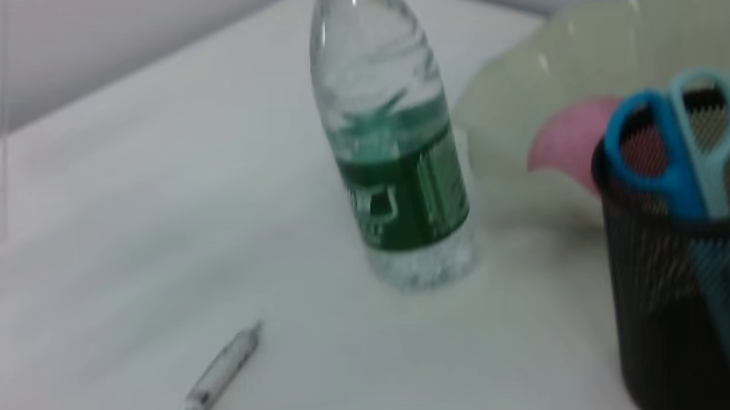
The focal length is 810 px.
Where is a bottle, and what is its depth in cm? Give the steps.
Pixel: (400, 159)
Opposite edges: (329, 144), (448, 110)
Apparent size = √((448 - 329)² + (144 - 110)²) = 124 px
True size ≈ 5.9 cm
Distance = focal length · true size / apparent size = 810 · 5.9 / 124 = 38.5 cm
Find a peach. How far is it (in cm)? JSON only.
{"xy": [570, 146], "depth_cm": 39.5}
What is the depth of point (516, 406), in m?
0.349
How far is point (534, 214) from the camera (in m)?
0.453
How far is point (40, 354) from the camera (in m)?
0.484
